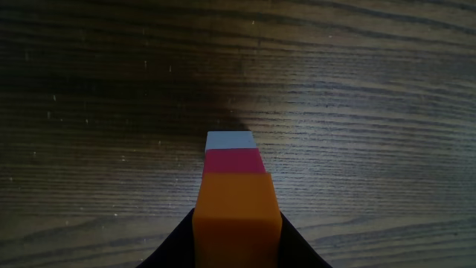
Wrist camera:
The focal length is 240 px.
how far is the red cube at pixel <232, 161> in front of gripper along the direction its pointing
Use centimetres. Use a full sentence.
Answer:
The forward distance from the fingertips along the approach axis to the red cube at pixel <232, 161> is 2.0 centimetres.
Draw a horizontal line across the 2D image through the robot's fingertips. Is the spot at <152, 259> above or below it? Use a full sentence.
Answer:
The spot at <152, 259> appears below the robot's fingertips in the 2D image.
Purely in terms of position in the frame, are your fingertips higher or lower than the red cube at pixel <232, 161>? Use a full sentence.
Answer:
In the frame, the fingertips appear lower than the red cube at pixel <232, 161>.
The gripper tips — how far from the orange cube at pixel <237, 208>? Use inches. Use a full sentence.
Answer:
The orange cube at pixel <237, 208> sits 0.9 inches from the gripper's fingertips.
